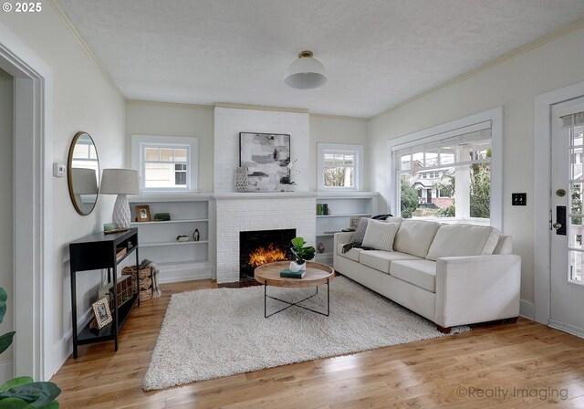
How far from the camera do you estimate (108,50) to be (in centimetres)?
296

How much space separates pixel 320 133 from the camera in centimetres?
533

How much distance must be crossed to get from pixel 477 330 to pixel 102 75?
4.67 metres

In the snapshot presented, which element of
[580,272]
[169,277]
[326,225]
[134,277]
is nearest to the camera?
[580,272]

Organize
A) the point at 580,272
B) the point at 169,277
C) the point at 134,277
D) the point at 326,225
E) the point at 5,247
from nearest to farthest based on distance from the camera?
1. the point at 5,247
2. the point at 580,272
3. the point at 134,277
4. the point at 169,277
5. the point at 326,225

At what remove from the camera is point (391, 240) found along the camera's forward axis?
401cm

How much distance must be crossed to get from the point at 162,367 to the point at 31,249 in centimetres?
116

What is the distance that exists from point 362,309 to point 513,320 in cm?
141

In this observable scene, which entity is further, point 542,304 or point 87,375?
point 542,304

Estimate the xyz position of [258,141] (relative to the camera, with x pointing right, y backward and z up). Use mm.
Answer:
(-528, -4754, 991)

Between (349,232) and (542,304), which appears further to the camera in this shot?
(349,232)

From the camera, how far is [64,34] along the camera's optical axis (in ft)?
7.89

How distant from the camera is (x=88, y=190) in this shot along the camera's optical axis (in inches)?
110

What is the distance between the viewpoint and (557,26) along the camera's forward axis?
8.46 ft

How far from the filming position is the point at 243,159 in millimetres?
4691

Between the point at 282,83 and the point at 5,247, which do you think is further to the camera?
the point at 282,83

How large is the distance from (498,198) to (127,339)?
154 inches

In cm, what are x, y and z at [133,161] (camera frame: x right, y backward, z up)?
(-234, -443, 64)

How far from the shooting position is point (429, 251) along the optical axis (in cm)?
352

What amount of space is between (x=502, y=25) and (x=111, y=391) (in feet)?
13.2

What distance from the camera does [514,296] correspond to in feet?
9.30

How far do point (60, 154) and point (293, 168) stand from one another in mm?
3222

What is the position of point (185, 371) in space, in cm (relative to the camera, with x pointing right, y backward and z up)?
(-73, -207, -115)
